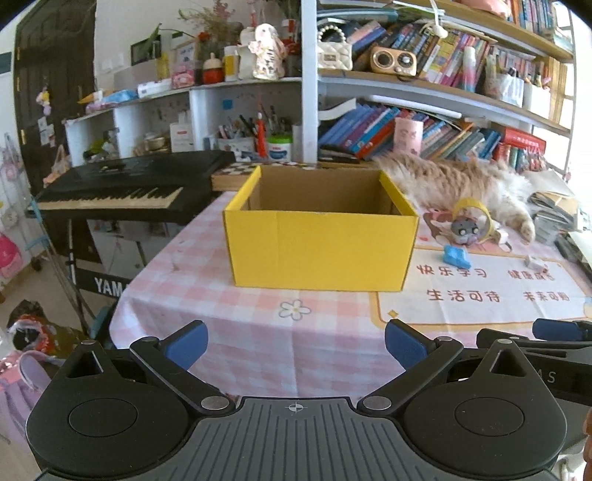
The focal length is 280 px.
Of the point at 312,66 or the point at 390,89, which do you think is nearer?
the point at 312,66

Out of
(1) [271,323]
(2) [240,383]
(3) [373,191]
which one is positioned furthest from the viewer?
(3) [373,191]

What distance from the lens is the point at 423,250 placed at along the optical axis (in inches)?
18.45

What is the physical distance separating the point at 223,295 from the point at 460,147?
2.774 ft

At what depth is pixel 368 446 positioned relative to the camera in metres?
0.04

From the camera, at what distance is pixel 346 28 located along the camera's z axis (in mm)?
595

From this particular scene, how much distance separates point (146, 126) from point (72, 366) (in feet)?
4.35

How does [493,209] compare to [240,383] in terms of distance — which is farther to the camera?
[493,209]

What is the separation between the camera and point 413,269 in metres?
0.42

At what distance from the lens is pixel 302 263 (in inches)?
13.92

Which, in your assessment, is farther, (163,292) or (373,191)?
(373,191)

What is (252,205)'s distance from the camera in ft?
1.52

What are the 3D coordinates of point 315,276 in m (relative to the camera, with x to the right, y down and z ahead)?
(0.023, 0.029, 0.364)

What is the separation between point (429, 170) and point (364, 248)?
40.6 cm

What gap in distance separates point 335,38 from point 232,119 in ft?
1.81

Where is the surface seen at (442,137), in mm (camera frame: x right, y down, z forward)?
(468, -379, 750)

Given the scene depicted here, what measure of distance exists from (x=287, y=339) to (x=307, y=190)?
29.3cm

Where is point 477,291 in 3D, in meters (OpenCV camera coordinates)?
(0.284, 0.058, 0.368)

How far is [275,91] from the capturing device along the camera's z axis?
0.94 metres

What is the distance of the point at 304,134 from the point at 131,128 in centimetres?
79.7

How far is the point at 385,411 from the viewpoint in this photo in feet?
0.18

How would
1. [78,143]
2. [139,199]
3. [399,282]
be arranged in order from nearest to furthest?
1. [399,282]
2. [139,199]
3. [78,143]

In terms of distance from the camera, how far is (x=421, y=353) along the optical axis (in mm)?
97
